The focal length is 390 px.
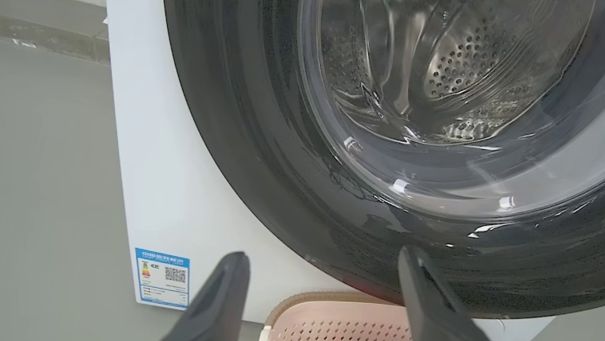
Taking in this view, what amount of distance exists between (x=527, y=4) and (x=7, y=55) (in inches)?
40.49

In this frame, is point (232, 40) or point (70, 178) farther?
point (70, 178)

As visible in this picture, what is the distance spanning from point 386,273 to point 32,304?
1.424 feet

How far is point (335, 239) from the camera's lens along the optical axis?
38.1 centimetres

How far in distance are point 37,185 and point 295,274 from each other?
0.455 m

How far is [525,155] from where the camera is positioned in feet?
1.240

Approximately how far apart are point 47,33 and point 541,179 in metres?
0.979

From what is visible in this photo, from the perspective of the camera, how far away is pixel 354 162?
0.381 m

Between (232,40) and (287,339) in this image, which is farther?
(287,339)

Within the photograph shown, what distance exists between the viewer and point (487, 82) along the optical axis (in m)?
0.356

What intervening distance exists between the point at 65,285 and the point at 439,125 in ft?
1.656

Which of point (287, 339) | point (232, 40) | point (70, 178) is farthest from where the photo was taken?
point (70, 178)

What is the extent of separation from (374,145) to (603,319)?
67.1 cm

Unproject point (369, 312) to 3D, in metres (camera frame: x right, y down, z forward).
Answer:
(0.083, 0.180, 0.478)

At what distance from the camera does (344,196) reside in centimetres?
37.3

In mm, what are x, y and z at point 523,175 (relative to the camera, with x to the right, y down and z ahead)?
(223, 5, 378)

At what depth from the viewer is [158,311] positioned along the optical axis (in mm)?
526

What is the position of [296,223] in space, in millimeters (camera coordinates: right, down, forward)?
(-6, 52, 380)

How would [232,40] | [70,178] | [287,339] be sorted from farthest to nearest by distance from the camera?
[70,178], [287,339], [232,40]

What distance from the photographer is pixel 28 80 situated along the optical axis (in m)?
0.850

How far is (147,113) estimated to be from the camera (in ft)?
1.190

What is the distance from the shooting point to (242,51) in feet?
1.008

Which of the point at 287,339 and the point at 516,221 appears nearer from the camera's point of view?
the point at 516,221
